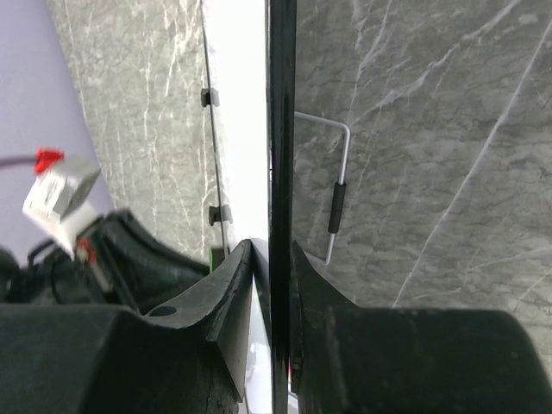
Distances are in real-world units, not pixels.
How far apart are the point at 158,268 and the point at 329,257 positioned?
0.171 meters

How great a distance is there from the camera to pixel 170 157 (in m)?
0.498

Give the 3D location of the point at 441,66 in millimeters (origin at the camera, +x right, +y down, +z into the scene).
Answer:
(107, -94, 228)

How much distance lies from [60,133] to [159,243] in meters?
0.493

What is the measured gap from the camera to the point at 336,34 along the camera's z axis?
26.7cm

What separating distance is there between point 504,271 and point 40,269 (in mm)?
376

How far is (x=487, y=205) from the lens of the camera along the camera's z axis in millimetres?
240

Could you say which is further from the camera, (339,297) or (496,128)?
(496,128)

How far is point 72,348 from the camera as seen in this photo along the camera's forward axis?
0.032 metres

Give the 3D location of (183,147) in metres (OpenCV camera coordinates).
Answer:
(-0.137, -0.080, 0.465)

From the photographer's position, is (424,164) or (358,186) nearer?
(424,164)

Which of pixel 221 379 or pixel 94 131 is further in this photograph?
pixel 94 131

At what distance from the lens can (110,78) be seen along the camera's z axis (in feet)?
1.736

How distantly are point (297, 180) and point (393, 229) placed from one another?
0.108m

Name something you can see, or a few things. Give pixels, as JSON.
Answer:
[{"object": "wire stand", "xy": [337, 190]}]

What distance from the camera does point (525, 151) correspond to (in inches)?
8.41

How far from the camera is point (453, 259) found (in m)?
0.270

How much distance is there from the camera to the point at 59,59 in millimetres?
633
